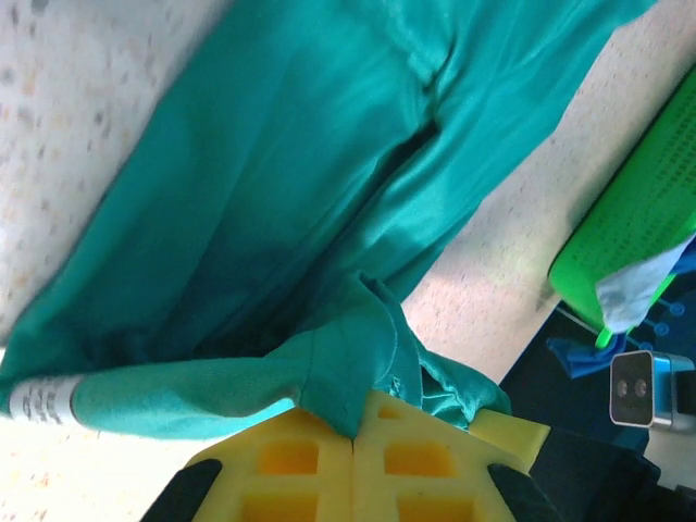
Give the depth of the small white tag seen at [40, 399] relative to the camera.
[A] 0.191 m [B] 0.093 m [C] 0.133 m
[C]
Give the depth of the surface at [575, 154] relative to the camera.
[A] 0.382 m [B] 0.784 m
[A]
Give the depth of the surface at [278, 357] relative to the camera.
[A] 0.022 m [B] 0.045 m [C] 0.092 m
[C]
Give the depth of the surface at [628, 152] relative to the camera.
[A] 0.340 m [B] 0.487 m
[B]
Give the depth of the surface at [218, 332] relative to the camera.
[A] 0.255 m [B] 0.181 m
[B]
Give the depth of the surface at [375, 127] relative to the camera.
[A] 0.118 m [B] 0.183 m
[B]
